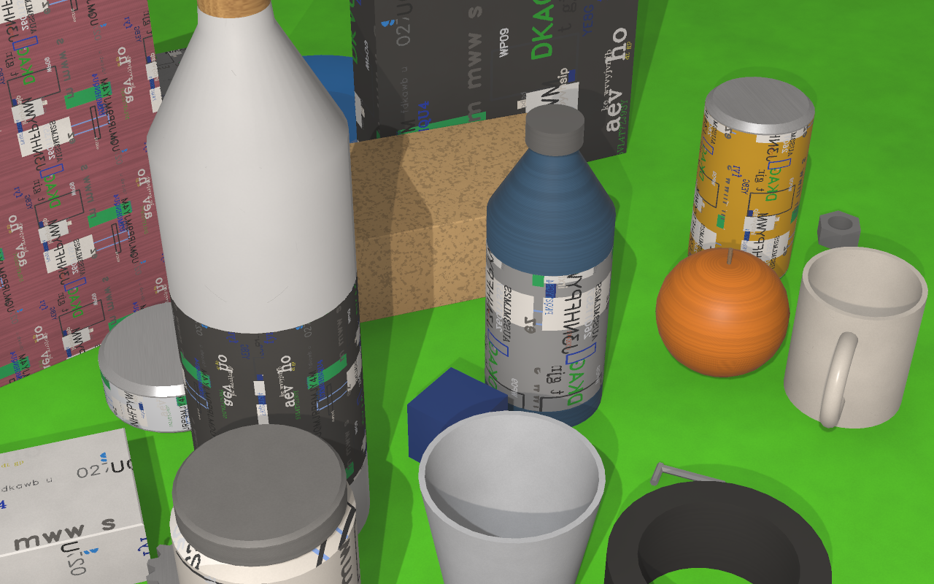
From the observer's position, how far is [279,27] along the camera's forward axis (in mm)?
601

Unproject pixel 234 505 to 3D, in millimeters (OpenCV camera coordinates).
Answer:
(-96, 88, 592)

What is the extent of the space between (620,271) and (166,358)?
0.992 ft

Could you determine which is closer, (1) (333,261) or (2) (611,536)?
(1) (333,261)

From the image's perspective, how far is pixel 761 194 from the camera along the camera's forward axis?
875 millimetres

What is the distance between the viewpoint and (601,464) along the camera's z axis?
0.678 metres

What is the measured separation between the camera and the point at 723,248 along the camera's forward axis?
845 millimetres

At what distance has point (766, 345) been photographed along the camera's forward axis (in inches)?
32.26

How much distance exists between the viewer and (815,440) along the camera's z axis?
2.662ft

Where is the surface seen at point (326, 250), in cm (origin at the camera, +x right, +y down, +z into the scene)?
(-6.2, -1.8, 63.4)

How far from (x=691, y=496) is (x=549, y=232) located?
151 millimetres

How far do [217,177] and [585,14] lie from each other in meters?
0.439

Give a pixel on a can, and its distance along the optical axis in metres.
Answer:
[751, 168], 0.865 metres

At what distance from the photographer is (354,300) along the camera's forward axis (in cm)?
67.6

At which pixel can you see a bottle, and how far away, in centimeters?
(549, 274), 75.0 centimeters

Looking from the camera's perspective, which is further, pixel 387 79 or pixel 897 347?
pixel 387 79

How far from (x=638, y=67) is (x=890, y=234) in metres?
0.277

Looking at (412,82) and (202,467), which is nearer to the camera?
(202,467)

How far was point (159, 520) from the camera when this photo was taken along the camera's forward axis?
30.00 inches
